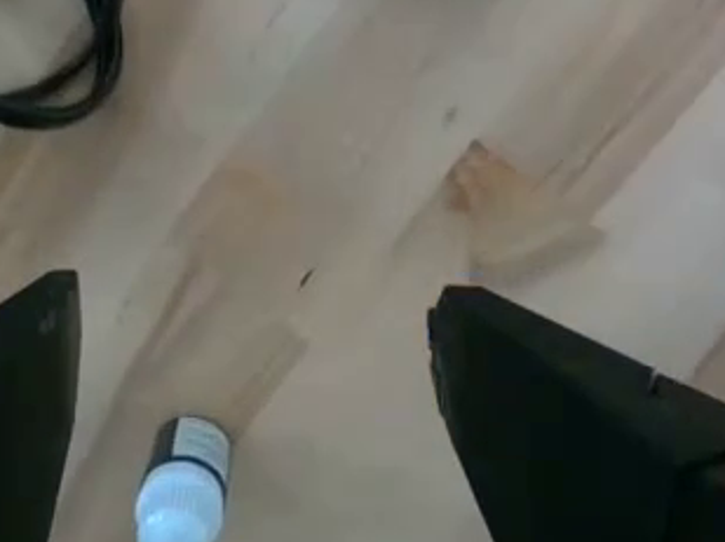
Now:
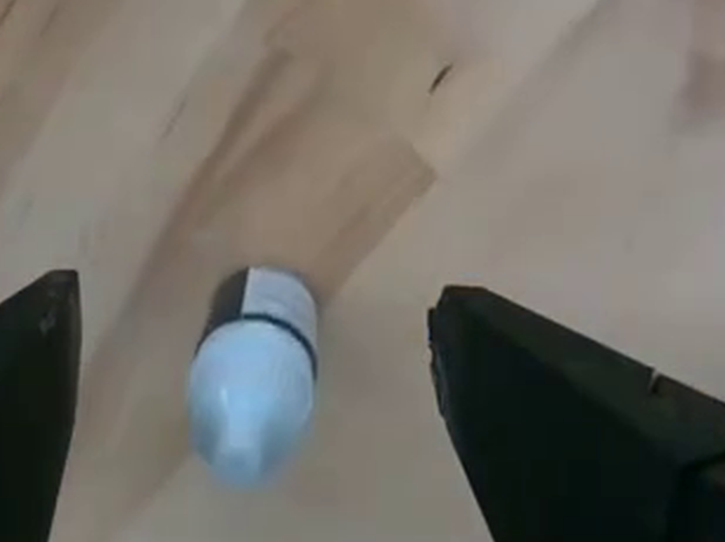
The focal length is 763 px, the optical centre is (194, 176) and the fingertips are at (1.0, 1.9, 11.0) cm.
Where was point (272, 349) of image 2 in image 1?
[194, 483]
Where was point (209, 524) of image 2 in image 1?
out of view
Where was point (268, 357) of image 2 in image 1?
[191, 490]
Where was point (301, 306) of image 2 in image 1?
[216, 446]
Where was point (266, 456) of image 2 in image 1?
out of view
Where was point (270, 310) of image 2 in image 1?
[193, 452]
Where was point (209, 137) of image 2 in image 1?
[148, 324]
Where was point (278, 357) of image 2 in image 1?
[198, 490]
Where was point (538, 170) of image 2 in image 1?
[378, 340]
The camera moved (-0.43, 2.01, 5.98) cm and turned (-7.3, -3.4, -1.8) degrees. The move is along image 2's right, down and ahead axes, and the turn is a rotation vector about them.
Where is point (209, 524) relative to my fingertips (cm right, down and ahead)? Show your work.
In image 1: out of view, so can't triangulate
Depth ≈ 16.5 cm
Right of the camera = (x − centre x) × depth ÷ focal length = (209 − 194) × 16.5 ÷ 763 = 0.3 cm
Down from the camera = (y − centre y) × depth ÷ focal length = (524 − 176) × 16.5 ÷ 763 = 7.5 cm
Offset = (right, down, depth) − fingertips = (0.3, 7.5, 16.5) − (1.0, 1.9, 11.0) = (-0.7, 5.6, 5.5) cm
Between the fingers? no
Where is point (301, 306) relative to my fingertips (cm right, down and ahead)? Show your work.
In image 1: (216, 446)
Lens distortion: small
With the camera's turn undone = (216, 446) rotated by (7.3, 3.4, 1.8) degrees = (253, 343)
Shift in x = 253 − 301 = -48 px
Pixels from centre = 253 − 194 = 59 px
Depth = (focal length × move right − pixels from centre × move ahead) ÷ shift = (763 × (-0.43) − 59 × 5.98) ÷ (-48) = (-328.09 − 352.82) ÷ (-48) = -680.91 ÷ (-48) = 14.2 cm
Right of the camera = (x − centre x) × depth ÷ focal length = (301 − 194) × 14.2 ÷ 763 = 2.0 cm
Down from the camera = (y − centre y) × depth ÷ focal length = (306 − 176) × 14.2 ÷ 763 = 2.4 cm
Offset = (right, down, depth) − fingertips = (2.0, 2.4, 14.2) − (1.0, 1.9, 11.0) = (1.0, 0.5, 3.2) cm
Between the fingers? no
